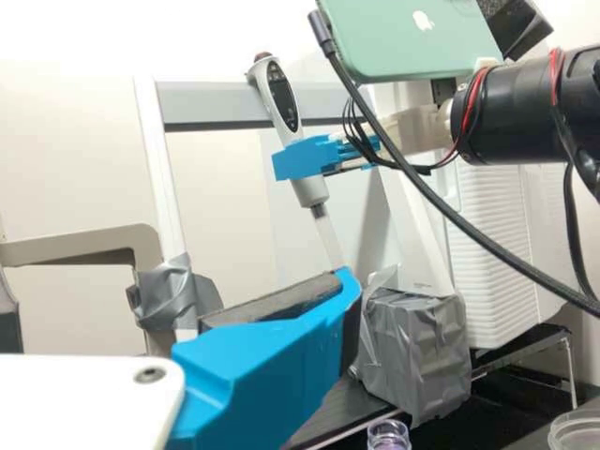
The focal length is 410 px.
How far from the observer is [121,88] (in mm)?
704

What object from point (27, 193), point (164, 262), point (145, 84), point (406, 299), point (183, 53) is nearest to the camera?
point (164, 262)

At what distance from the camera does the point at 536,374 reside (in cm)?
76.0

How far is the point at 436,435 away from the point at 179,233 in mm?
596

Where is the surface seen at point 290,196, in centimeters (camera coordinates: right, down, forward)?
(-1.9, -5.4, 75.1)

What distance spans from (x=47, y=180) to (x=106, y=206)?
92 millimetres

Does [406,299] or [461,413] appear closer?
[406,299]

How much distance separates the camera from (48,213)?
2.125ft

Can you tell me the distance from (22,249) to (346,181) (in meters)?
0.426

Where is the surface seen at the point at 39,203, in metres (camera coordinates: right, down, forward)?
(-0.405, -0.034, 0.644)

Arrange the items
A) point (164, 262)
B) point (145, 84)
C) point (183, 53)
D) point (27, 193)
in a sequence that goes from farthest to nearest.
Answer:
point (183, 53) → point (27, 193) → point (145, 84) → point (164, 262)

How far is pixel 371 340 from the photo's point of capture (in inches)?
19.80

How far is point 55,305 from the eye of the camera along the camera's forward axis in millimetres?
667

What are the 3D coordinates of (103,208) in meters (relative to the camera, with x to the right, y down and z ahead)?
(-0.325, -0.028, 0.682)

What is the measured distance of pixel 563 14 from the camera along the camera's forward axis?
26.27 inches

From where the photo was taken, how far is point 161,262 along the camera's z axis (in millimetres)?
369

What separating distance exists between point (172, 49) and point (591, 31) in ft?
2.273

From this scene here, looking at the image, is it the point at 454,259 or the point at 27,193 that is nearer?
the point at 454,259

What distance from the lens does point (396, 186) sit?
507 millimetres

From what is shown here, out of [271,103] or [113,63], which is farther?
[113,63]

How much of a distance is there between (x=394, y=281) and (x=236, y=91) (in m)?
0.306

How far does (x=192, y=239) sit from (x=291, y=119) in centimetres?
38.4

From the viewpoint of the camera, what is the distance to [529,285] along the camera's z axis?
22.35 inches
